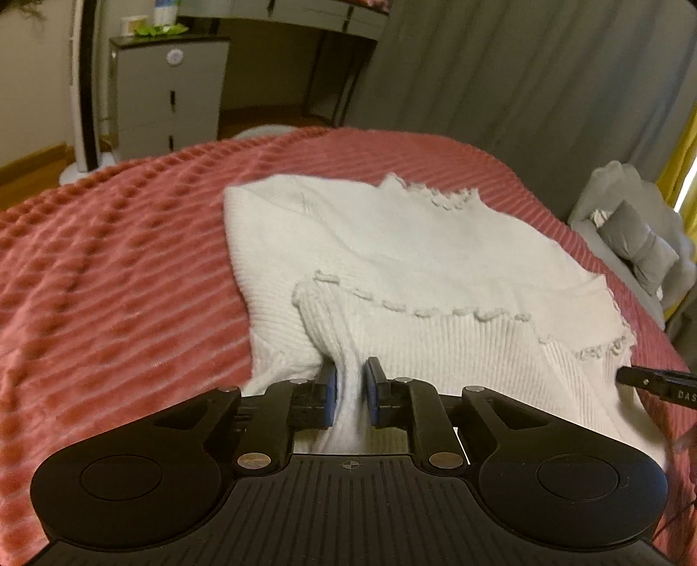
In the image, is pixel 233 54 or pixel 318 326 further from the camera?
pixel 233 54

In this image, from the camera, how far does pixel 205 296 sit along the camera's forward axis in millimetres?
184

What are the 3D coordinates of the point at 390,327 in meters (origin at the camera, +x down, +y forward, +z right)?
(0.020, 0.162, 0.020)

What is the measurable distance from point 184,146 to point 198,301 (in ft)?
3.687

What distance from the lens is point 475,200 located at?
0.355 metres

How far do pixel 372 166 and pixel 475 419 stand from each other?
32.8 cm

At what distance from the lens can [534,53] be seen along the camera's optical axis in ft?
2.667

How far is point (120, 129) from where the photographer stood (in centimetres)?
78.7

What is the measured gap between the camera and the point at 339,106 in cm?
156.8

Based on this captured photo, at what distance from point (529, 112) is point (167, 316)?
1286 mm

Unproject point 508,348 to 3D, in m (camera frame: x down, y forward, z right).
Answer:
(0.033, 0.159, 0.085)

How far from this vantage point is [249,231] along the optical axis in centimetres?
19.3

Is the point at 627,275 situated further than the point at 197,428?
Yes

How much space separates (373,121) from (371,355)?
5.015ft

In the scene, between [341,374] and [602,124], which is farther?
[602,124]

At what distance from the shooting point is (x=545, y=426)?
64 mm

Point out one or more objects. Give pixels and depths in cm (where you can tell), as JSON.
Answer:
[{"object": "pink bedspread", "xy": [109, 270], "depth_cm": 16.9}, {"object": "white ribbed sweater", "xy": [414, 261]}]

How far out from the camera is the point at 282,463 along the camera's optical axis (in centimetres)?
6.0
